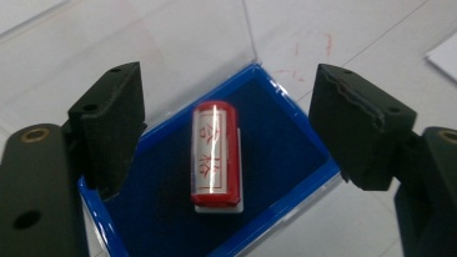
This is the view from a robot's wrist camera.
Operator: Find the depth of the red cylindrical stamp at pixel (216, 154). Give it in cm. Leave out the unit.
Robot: 12.7
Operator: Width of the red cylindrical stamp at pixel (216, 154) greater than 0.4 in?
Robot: Yes
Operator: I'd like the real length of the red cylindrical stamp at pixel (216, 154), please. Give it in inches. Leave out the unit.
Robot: 2.1
